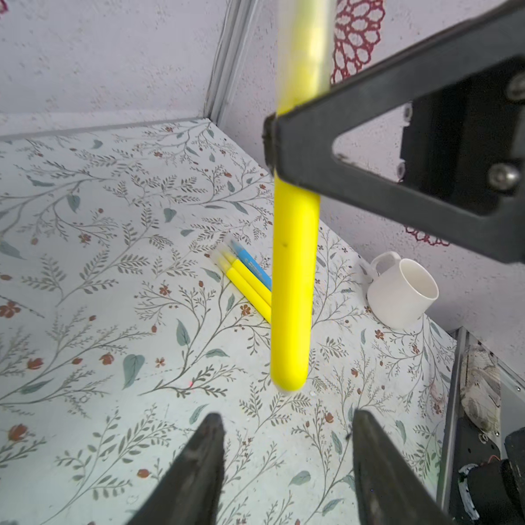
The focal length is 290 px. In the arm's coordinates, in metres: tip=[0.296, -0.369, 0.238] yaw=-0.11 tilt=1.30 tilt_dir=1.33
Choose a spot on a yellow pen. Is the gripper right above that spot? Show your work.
Yellow pen: pixel (294, 272)
Where the gripper would land: (177, 523)
Gap right in the picture ≈ -0.020 m, after correcting for the viewing angle (in raw pixels, the point is right of the landing spot)
Gap up in the picture ≈ 0.020 m
Picture right, in the arm's axes = (cos(yaw), sin(yaw)) = (cos(-0.11), sin(-0.11)) = (0.994, -0.110)
Picture up, in the arm's axes = (-sin(yaw), cos(yaw)) = (0.110, 0.994)
Move = gap right × picture right + gap up × picture up = -0.020 × (0.994, -0.110) + 0.020 × (0.110, 0.994) = (-0.018, 0.022) m
Goal = tip + move = (0.296, -0.369) + (-0.018, 0.022) = (0.278, -0.347) m
Length of the move = √((-0.018)² + 0.022²) = 0.028 m
Lined up (within 0.02 m)? 0.028 ≥ 0.02, so no
